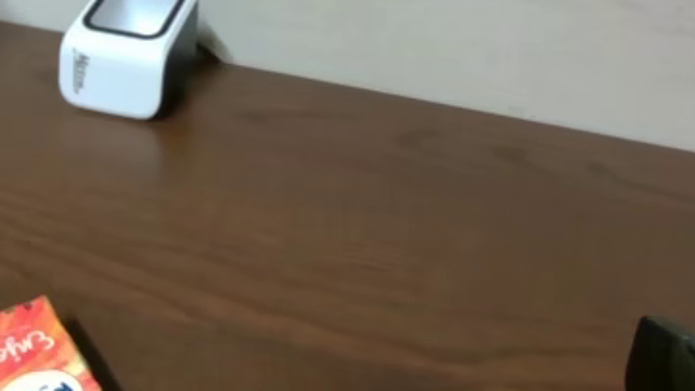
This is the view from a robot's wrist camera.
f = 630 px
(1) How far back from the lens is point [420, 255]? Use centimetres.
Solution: 40.5 centimetres from the camera.
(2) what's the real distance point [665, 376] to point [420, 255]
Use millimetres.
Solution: Best guess: 313 millimetres.
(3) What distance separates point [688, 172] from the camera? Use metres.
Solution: The depth is 0.565 metres.
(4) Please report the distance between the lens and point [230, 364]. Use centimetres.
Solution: 30.7 centimetres.
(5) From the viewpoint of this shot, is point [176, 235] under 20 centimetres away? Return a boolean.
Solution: false
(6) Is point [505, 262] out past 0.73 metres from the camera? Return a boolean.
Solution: false
